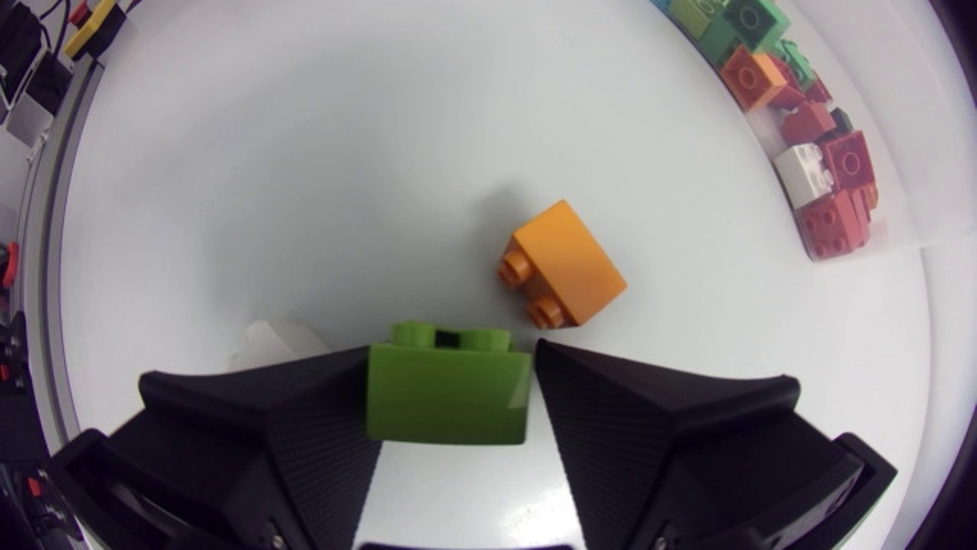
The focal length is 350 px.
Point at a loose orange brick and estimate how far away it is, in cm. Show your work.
Location: (564, 271)
Endpoints: (522, 224), (592, 317)
Size in pixels = √((592 − 522)² + (317 − 224)²) = 116 px
True size ≈ 3.1 cm
Depth = focal length × true size ÷ size in pixels = 350 × 3.1 ÷ 116 = 9.4 cm
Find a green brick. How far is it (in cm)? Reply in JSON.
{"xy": [451, 396], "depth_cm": 6.9}
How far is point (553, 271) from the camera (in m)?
0.091
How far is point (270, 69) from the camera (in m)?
0.143
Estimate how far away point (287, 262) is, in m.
0.120
